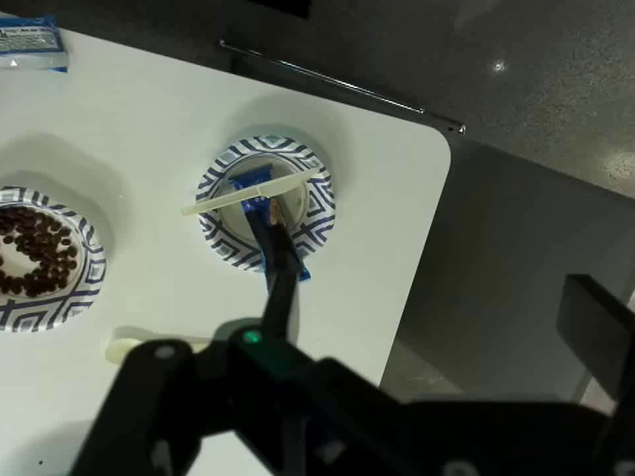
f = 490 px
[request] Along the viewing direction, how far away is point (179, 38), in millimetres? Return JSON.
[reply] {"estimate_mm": 1135}
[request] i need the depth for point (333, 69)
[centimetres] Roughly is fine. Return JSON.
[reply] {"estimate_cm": 122}
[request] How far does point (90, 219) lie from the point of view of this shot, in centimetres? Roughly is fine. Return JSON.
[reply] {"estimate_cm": 51}
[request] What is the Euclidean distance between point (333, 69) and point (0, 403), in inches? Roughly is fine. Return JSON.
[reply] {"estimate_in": 39}
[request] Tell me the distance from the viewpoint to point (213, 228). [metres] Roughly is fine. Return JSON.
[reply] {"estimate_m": 0.52}
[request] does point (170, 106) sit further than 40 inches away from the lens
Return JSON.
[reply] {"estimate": false}
